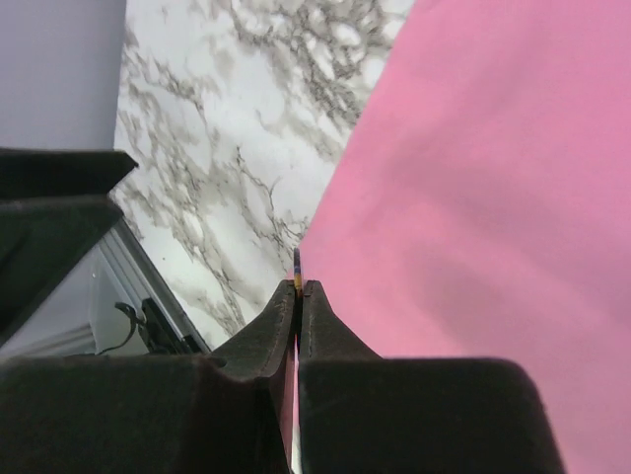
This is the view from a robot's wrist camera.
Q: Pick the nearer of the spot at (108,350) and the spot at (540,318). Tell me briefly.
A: I'd say the spot at (540,318).
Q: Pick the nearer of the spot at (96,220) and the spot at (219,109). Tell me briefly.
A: I'd say the spot at (96,220).
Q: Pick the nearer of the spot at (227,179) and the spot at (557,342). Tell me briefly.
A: I'd say the spot at (557,342).
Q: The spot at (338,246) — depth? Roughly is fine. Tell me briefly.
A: Estimated at 263 millimetres.
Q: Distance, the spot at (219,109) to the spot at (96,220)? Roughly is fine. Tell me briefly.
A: I'd say 196 millimetres.
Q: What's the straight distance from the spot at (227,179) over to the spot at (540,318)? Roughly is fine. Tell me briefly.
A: Estimated: 262 millimetres.
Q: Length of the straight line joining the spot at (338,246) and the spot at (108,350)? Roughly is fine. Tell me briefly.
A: approx 586 millimetres
